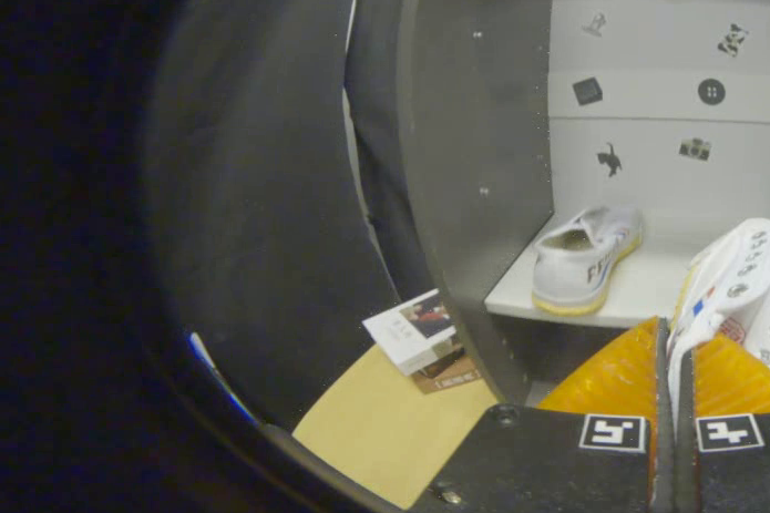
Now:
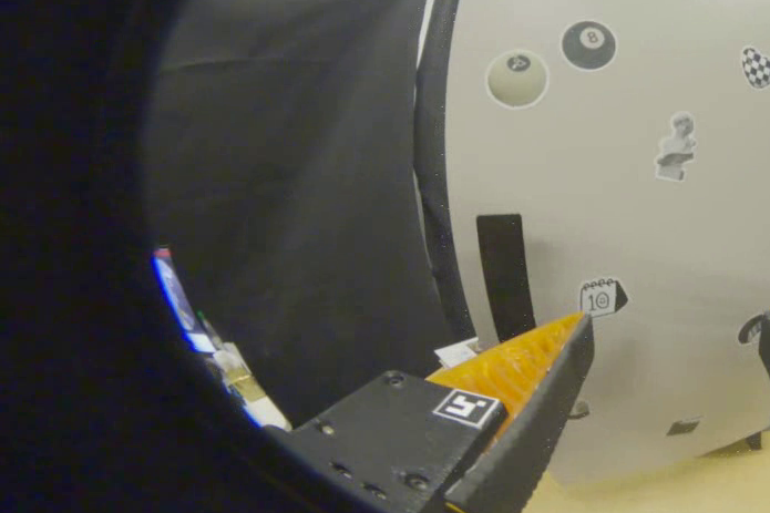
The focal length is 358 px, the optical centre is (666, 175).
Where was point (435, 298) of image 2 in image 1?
[375, 249]
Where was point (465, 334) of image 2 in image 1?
[411, 290]
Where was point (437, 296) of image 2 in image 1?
[376, 247]
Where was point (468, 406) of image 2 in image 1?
on the gripper
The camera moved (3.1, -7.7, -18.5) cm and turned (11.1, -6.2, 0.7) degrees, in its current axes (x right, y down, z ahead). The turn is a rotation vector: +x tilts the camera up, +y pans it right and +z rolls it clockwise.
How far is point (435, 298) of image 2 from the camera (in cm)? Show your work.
In image 1: (375, 249)
Lens distortion: too large to triangulate
Depth by eye ≈ 93.7 cm
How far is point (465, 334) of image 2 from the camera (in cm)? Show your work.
In image 1: (411, 290)
Lens distortion: too large to triangulate
Depth by eye ≈ 95.4 cm
